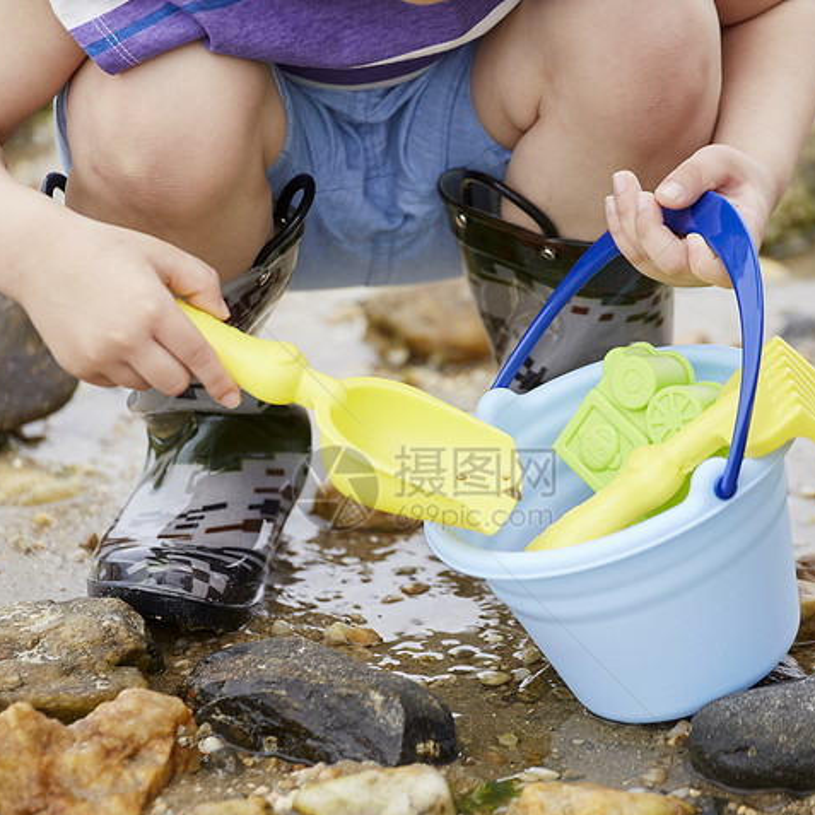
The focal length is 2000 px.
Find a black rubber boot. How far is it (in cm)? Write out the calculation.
Pixel: (212, 477)
Edge pixels: (168, 621), (304, 176)
Size in the image = √((304 − 168)² + (621 − 176)²) = 465 px
True size ≈ 23.1 cm
Depth = focal length × true size / size in the image = 2000 × 23.1 / 465 = 99.4 cm
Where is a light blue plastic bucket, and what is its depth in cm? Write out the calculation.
Pixel: (644, 573)
Edge pixels: (477, 412), (774, 665)
Size in the image = √((774 − 477)² + (665 − 412)²) = 390 px
True size ≈ 16.3 cm
Depth = focal length × true size / size in the image = 2000 × 16.3 / 390 = 83.6 cm
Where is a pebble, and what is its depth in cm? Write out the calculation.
Pixel: (318, 706)
Edge pixels: (185, 682), (455, 733)
Size in the image = √((455 − 185)² + (733 − 682)²) = 275 px
True size ≈ 11.5 cm
Depth = focal length × true size / size in the image = 2000 × 11.5 / 275 = 83.6 cm
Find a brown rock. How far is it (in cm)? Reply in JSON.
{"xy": [33, 656], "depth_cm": 86.2}
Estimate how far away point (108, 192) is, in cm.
91.2
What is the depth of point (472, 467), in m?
0.86
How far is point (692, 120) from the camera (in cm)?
93.2
